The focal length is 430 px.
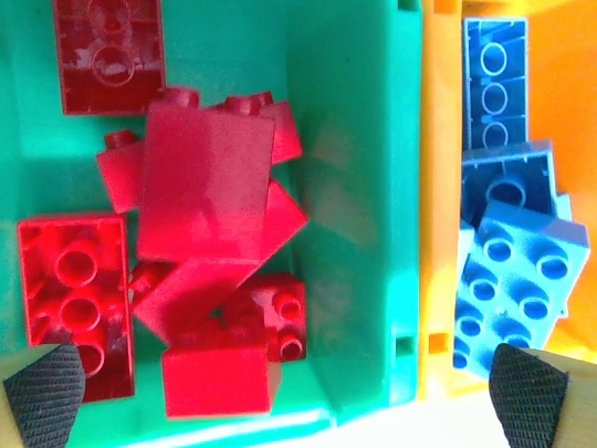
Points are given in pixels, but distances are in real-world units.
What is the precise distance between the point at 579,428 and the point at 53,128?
0.165 m

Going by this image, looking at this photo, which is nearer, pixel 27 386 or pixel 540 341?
pixel 27 386

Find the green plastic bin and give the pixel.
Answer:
[358, 80]

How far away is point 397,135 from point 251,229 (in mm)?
44

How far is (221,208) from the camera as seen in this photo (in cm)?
11.1

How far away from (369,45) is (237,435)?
0.130m

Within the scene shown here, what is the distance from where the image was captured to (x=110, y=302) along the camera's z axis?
0.467 ft

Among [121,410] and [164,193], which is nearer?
[164,193]

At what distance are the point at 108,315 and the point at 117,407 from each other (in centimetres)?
3.1

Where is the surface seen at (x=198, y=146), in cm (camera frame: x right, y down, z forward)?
(-2.6, -2.0, 10.8)

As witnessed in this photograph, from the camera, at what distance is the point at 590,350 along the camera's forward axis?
0.191 m

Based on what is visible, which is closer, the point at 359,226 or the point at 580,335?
the point at 359,226

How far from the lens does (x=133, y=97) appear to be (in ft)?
0.440

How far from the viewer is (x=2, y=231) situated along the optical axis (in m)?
0.126

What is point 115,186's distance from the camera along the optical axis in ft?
0.424

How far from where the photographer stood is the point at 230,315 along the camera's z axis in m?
0.151

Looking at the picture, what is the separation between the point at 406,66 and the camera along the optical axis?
106 millimetres

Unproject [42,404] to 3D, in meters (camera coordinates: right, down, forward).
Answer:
(-0.048, 0.034, 0.079)
